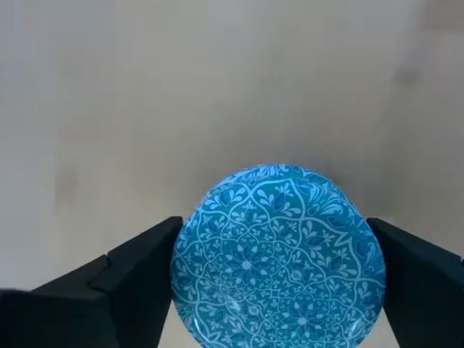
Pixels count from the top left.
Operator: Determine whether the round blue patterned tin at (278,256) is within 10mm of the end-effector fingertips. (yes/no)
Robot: No.
